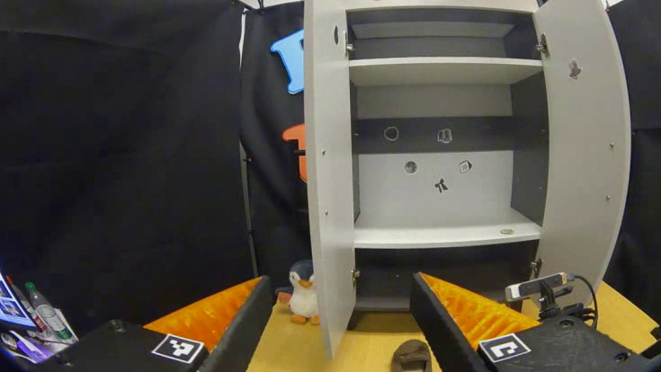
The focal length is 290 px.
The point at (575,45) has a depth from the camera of 31.7 cm.
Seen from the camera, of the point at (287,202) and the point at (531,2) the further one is the point at (287,202).
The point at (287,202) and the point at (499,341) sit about 119.8 cm from each other.
